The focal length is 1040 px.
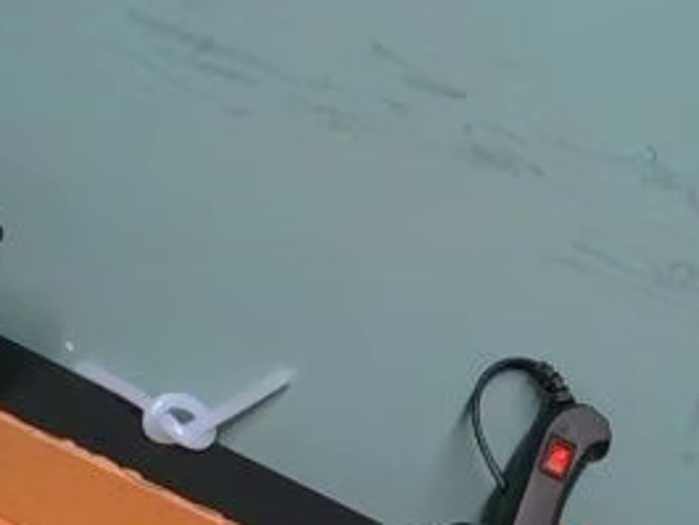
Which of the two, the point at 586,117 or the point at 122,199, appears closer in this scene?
the point at 586,117

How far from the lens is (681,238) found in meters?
0.371

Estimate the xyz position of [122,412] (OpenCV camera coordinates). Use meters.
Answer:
(-0.097, 0.065, 0.446)

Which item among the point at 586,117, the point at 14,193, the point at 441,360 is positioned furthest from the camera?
the point at 14,193

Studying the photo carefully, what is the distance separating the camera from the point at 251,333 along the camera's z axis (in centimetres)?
43.3

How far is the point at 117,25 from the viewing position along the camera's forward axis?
16.61 inches

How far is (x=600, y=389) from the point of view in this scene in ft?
1.284

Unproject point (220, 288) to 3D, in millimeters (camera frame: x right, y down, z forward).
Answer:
(-53, 12, 433)

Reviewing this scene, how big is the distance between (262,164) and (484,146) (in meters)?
0.088

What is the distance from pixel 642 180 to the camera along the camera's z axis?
37.1 cm

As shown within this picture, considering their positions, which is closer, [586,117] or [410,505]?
[586,117]

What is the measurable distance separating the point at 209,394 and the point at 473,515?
0.124 meters

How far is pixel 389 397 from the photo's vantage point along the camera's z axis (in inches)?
16.51

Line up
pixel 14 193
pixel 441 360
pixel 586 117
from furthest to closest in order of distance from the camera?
1. pixel 14 193
2. pixel 441 360
3. pixel 586 117

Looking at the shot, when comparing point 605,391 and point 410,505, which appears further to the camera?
point 410,505

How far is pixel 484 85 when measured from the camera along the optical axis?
38.1cm

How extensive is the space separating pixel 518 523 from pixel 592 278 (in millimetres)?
96

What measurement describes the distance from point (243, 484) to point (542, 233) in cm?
15.9

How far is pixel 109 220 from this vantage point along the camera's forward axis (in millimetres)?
443

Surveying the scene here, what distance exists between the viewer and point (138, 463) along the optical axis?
415 millimetres

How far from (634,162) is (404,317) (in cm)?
10.4

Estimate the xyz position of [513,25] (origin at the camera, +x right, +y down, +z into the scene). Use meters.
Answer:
(0.057, -0.081, 0.374)

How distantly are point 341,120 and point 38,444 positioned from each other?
161 mm
